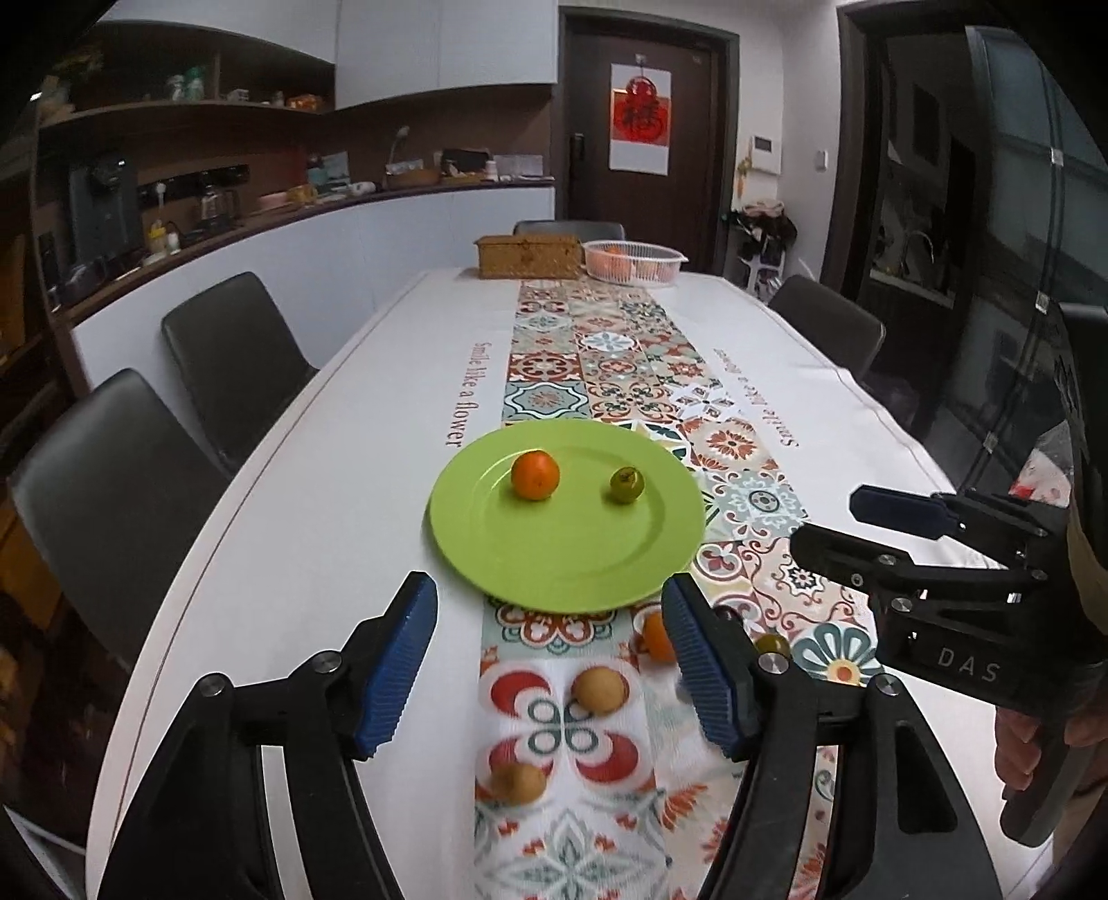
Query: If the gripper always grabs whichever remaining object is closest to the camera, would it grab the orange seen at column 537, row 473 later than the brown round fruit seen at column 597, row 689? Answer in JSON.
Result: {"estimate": "yes"}
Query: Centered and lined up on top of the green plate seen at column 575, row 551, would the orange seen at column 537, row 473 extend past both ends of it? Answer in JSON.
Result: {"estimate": "no"}
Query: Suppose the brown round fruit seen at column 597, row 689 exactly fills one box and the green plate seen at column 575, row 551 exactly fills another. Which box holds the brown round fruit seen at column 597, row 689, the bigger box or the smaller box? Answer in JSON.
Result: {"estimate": "the smaller box"}
